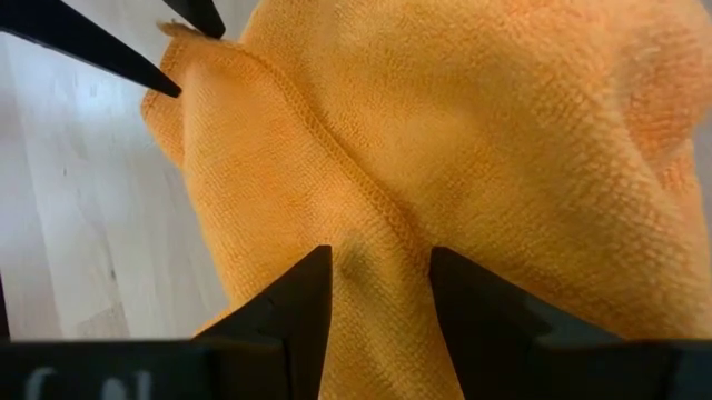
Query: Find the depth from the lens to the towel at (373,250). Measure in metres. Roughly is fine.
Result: About 0.12 m from the camera.
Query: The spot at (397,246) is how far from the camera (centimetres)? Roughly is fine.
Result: The depth is 12 cm.
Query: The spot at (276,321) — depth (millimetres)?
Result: Maybe 61 mm.
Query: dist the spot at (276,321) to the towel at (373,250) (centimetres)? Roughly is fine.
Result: ~6 cm
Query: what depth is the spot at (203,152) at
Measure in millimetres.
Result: That's 137 mm.
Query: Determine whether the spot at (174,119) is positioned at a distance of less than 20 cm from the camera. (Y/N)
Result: Y
